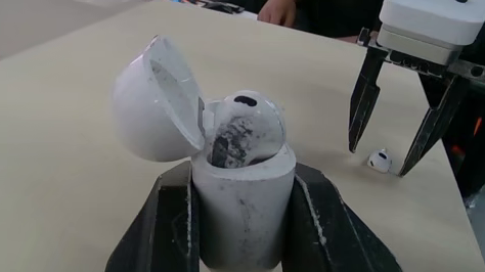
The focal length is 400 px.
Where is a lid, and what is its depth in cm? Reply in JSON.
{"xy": [157, 93], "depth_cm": 6.6}
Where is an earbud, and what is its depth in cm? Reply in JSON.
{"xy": [250, 128], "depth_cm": 7.5}
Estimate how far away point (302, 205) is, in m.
0.07
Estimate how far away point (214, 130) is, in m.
0.07
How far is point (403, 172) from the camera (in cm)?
27.6
